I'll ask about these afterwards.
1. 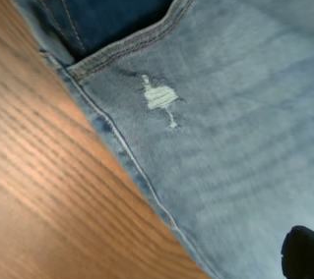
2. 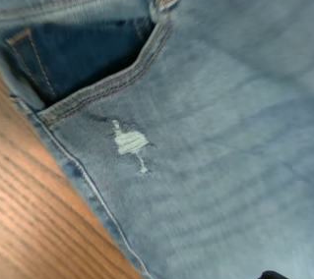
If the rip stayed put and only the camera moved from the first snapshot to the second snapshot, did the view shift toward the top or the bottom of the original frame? The top
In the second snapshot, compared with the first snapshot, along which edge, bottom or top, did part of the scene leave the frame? Bottom
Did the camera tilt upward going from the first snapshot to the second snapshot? Yes
